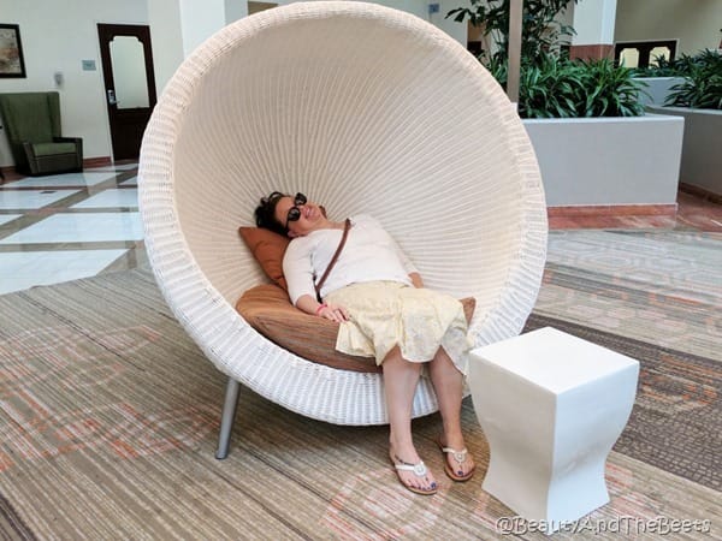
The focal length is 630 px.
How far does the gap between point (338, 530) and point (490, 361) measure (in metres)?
0.52

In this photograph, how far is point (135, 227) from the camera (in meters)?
4.82

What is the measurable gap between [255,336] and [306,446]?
1.34 feet

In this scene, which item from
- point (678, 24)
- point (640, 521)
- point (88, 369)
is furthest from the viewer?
point (678, 24)

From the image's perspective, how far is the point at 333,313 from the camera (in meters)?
1.79

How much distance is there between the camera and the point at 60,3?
26.4ft

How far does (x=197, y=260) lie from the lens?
1.85 m

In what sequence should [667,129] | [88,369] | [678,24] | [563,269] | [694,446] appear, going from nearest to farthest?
[694,446] < [88,369] < [563,269] < [667,129] < [678,24]

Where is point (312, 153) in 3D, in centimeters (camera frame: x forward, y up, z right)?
(234, 43, -18)

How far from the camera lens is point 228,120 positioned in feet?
6.73

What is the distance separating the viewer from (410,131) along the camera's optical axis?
7.36 feet

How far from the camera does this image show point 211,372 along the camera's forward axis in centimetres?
230

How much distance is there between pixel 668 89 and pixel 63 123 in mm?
7304

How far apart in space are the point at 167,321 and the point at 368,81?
1.36m

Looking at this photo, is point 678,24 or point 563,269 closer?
point 563,269

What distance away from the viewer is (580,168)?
14.1ft

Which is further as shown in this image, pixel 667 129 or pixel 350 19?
pixel 667 129

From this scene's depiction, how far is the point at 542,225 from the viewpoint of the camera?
6.18 ft

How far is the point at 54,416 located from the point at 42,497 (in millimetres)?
453

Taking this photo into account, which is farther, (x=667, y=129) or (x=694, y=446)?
(x=667, y=129)

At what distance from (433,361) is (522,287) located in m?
0.36

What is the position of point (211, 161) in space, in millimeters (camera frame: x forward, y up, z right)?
(2016, 346, -476)

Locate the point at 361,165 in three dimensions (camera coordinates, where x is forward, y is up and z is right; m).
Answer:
(2.36, 0.39, 0.00)
